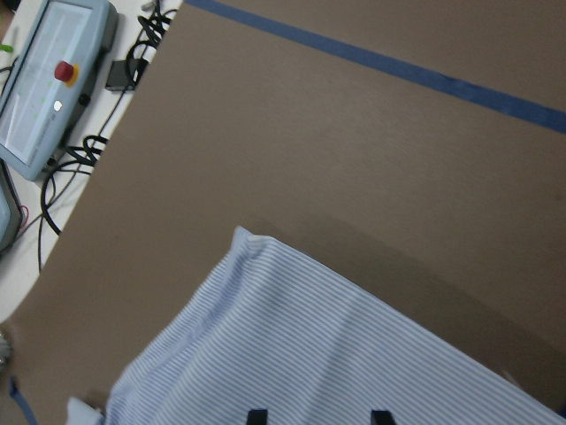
Please tell me the depth of the point at 525,148 as seen from the camera. Answer: About 20 cm
Please tell me the depth of the point at 351,260 as seen from the camera. Answer: About 24 cm
Please tell me the depth of the point at 143,34 as seen from the camera. Answer: About 59 cm
